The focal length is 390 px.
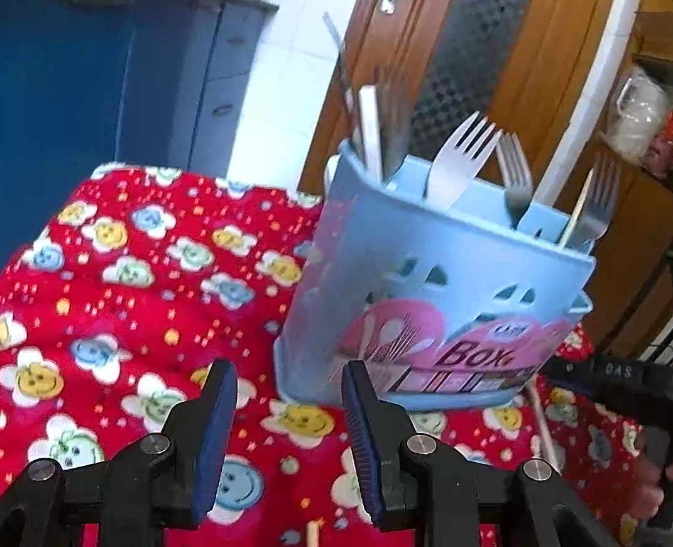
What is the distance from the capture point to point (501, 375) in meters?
0.234

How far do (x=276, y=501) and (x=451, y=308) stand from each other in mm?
123

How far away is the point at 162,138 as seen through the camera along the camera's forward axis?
32.42 inches

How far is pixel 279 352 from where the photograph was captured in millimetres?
243

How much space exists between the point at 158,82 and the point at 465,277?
790mm

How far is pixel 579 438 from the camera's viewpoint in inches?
9.71

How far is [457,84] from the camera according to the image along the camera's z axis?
1204 mm

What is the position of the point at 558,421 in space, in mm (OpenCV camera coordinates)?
(178, 115, 255)

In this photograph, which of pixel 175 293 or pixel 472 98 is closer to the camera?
pixel 175 293

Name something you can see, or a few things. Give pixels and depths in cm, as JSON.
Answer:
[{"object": "wooden door", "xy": [496, 9], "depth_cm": 102.9}, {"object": "blue cutlery holder", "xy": [433, 317], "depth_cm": 18.1}, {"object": "blue cabinet", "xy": [5, 141], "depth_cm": 34.9}]

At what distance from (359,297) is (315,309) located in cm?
2.6

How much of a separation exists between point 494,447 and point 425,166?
182mm

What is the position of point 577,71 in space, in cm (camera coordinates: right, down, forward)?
(90.3, -71.7, 107.7)

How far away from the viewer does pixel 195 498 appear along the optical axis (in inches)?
2.38

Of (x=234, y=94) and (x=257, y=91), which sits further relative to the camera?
(x=257, y=91)

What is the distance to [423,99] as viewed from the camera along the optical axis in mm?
1252

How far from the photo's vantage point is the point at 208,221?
13.19 inches

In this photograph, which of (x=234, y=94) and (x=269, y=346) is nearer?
(x=269, y=346)
